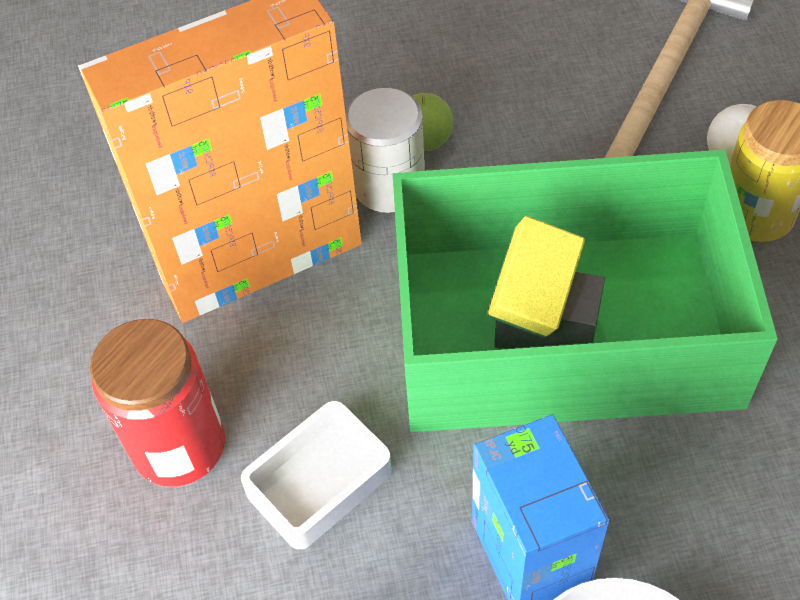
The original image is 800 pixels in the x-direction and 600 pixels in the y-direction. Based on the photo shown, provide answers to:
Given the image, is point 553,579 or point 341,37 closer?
point 553,579

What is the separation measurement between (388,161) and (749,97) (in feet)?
1.364

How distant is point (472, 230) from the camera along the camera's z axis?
109.7cm

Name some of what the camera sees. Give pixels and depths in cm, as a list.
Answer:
- jar (769,169): 102.7 cm

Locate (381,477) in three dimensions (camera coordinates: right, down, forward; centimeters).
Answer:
(-1.6, 15.3, 98.4)

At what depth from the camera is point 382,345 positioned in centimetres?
107.2

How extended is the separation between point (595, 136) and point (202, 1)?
1.619ft

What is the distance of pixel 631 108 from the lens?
1194 mm

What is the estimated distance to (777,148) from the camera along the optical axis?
101.5 cm

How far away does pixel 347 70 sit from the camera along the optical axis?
127.1cm

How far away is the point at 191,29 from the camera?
0.893 metres

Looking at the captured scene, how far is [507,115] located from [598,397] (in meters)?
0.373

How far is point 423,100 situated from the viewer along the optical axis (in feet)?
3.798

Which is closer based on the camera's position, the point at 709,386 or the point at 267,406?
the point at 709,386

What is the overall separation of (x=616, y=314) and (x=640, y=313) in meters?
0.022

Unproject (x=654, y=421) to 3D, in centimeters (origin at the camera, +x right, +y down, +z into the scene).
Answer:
(22.6, 10.8, 101.6)

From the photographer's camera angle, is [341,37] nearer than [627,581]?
No

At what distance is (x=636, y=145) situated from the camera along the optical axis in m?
1.170
